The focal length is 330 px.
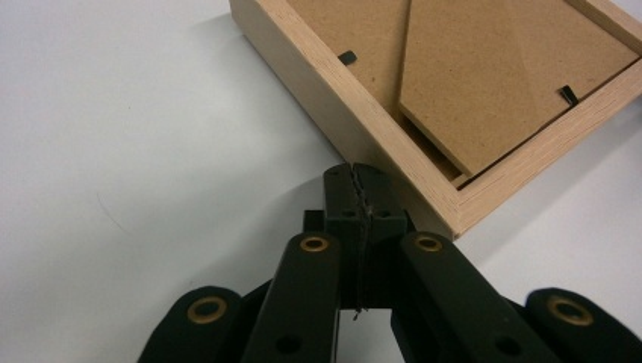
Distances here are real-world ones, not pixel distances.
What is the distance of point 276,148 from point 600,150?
0.133 meters

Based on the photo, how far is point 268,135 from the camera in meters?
0.125

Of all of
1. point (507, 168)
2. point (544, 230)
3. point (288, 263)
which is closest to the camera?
point (288, 263)

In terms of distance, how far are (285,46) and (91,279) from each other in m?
0.095

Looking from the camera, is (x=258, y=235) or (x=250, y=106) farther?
(x=250, y=106)

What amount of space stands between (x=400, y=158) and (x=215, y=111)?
0.076 meters

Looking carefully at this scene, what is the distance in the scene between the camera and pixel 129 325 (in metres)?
0.094

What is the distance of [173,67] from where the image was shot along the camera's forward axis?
0.135 m

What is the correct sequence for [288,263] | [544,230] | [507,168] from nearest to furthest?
[288,263]
[507,168]
[544,230]

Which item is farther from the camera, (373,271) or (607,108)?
(607,108)

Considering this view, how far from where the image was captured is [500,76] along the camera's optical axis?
10.7cm

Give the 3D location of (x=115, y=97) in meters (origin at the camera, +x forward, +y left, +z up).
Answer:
(0.126, 0.079, 0.033)

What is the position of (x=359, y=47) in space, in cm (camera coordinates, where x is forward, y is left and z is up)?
(11.0, -1.3, 4.5)

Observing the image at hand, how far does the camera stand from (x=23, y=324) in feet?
0.301

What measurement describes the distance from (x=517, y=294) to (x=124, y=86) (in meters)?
0.162

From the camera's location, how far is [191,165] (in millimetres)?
117

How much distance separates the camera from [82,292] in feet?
0.316

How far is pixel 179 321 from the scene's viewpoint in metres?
0.054

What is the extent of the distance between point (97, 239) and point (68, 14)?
0.107m

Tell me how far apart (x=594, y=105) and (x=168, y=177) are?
143 mm

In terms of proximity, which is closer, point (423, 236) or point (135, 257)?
point (423, 236)

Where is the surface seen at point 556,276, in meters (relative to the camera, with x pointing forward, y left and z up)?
(0.111, -0.080, -0.032)

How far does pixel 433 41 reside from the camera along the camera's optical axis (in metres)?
0.111
